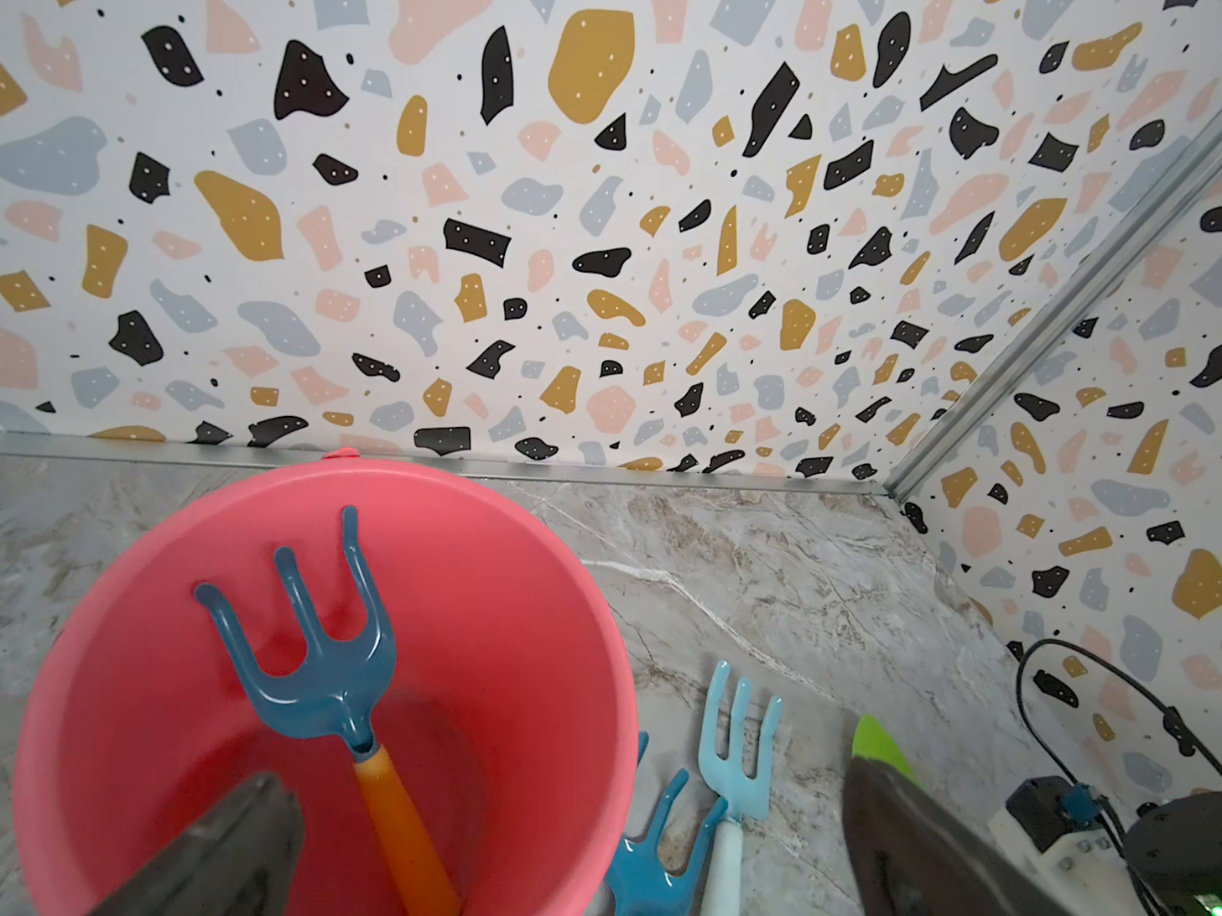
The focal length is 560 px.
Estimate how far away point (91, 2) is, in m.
0.295
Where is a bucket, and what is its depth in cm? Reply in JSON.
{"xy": [506, 715], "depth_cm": 33.4}
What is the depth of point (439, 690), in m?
0.369
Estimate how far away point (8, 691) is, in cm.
31.8
